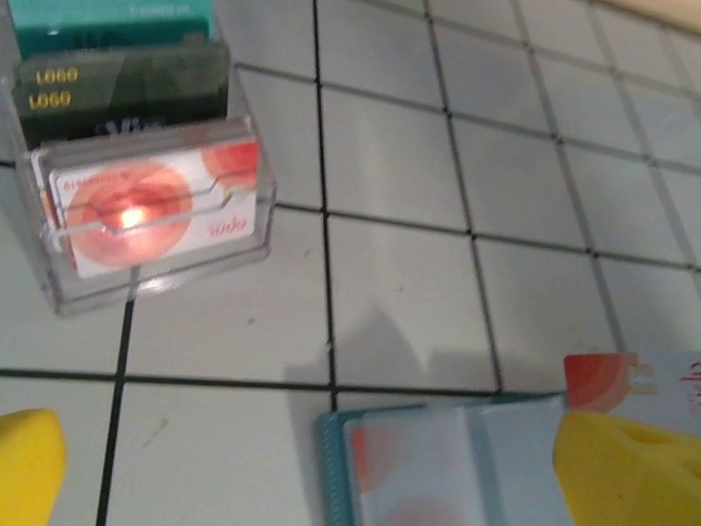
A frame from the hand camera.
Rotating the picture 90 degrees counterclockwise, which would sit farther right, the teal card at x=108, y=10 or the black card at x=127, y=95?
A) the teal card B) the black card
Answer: B
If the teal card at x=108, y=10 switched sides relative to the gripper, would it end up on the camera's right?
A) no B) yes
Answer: B
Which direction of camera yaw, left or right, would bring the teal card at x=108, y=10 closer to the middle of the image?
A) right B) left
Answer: B
